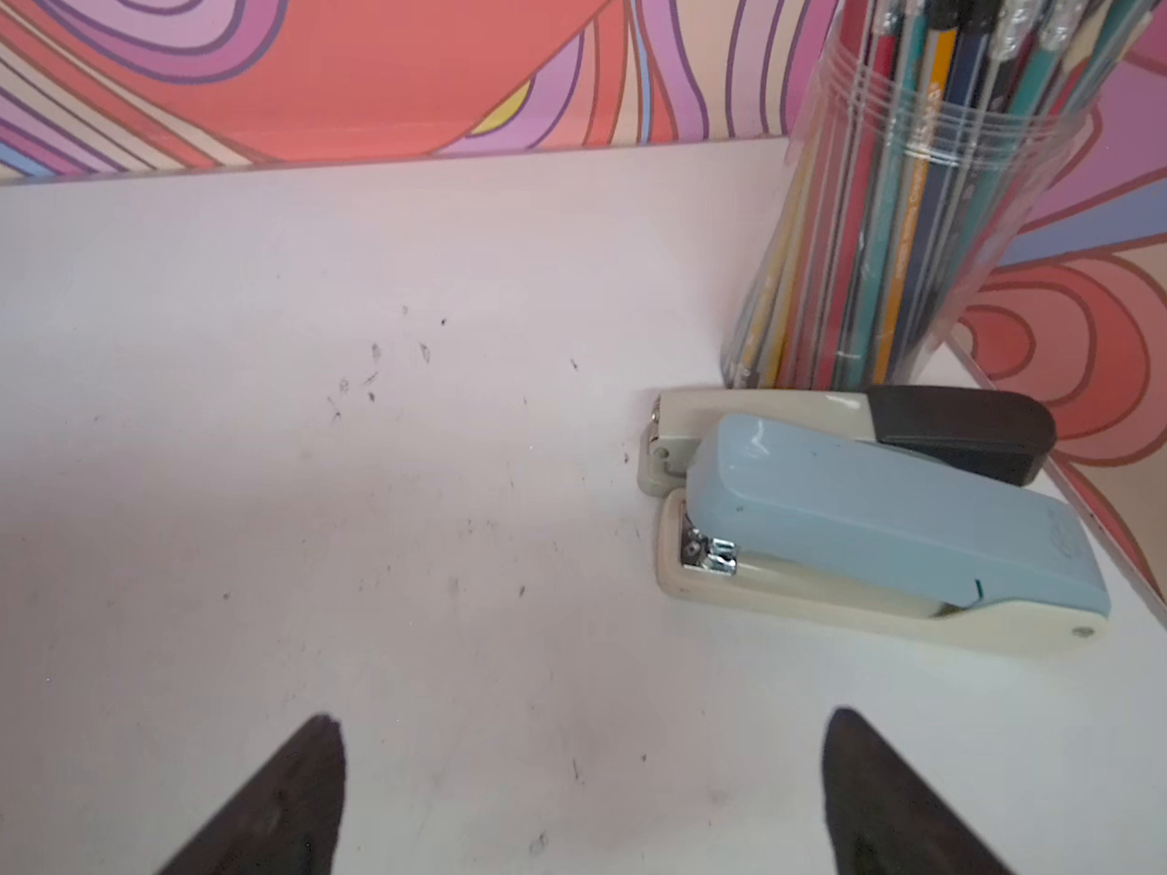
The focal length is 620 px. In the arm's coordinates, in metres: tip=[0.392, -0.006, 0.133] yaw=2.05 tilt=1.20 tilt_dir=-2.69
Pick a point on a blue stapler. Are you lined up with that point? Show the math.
Blue stapler: pixel (813, 524)
Where the gripper would land if it went straight down: (553, 867)
Offset right in the picture: about 0.077 m
Offset up in the picture: about 0.081 m
Picture right, in the arm's axes = (cos(yaw), sin(yaw)) = (cos(2.05), sin(2.05)) = (-0.461, 0.887)
Picture up, in the arm's axes = (-sin(yaw), cos(yaw)) = (-0.887, -0.461)
Move = offset right * picture right + offset up * picture up = 0.077 * (-0.461, 0.887) + 0.081 * (-0.887, -0.461) = (-0.107, 0.031) m
New position = tip + move = (0.392, -0.006) + (-0.107, 0.031) = (0.285, 0.025) m
Length of the move = sqrt((-0.107)^2 + 0.031^2) = 0.111 m
Lined up (within 0.02 m)? 0.111 >= 0.02, so no
